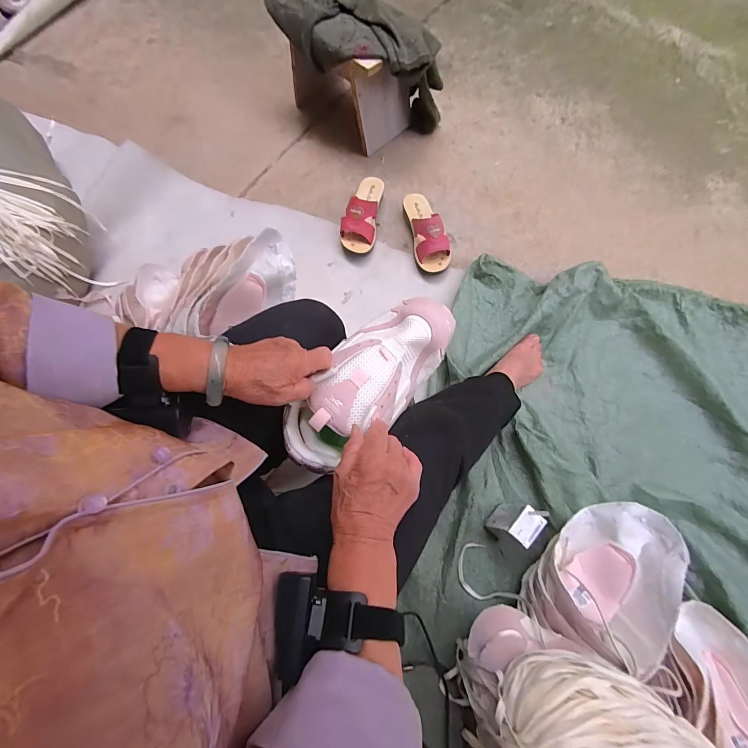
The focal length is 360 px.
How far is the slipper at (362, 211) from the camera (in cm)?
89.5
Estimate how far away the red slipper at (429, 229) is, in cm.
88.0
